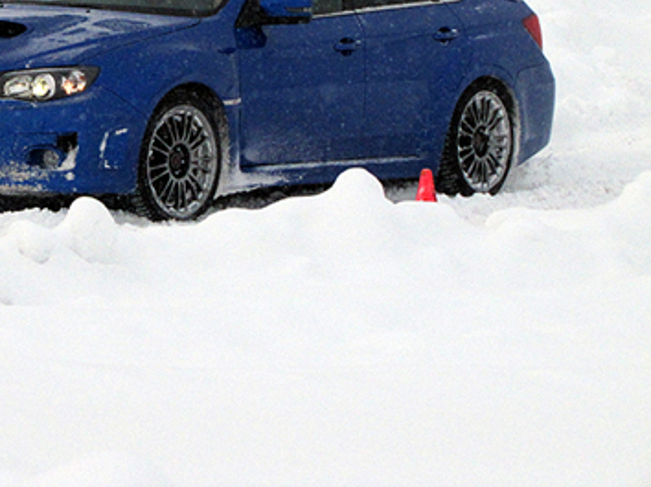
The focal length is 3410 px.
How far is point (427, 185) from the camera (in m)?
15.320
